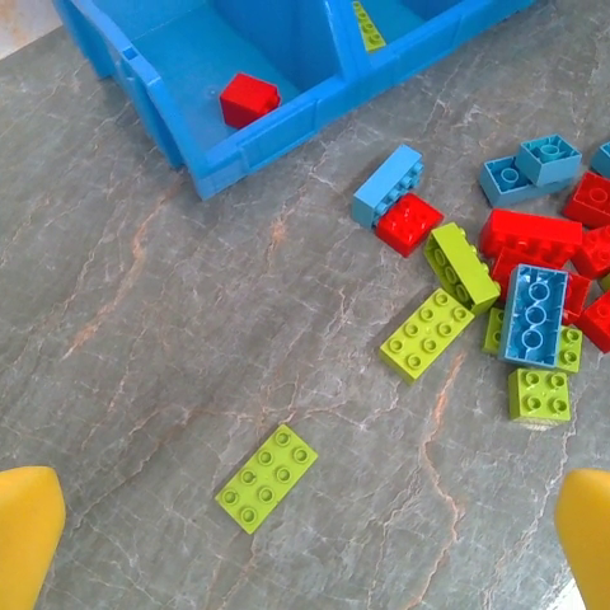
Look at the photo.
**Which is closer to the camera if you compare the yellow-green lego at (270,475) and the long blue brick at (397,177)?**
The yellow-green lego is the nearer one.

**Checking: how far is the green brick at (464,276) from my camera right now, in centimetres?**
It's about 34.3 centimetres away.

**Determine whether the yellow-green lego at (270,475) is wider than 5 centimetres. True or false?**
false

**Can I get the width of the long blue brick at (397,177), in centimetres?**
Maybe 2.6 centimetres.

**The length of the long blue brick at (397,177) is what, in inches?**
That's around 2.8 inches.

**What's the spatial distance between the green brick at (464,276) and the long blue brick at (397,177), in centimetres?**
Around 9.4 centimetres, point to point.

